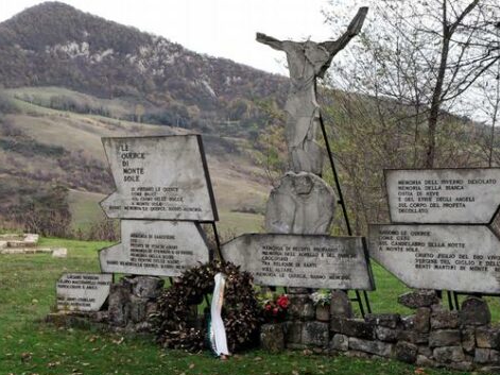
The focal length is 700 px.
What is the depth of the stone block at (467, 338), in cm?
885.2
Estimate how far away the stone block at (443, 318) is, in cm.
897.7
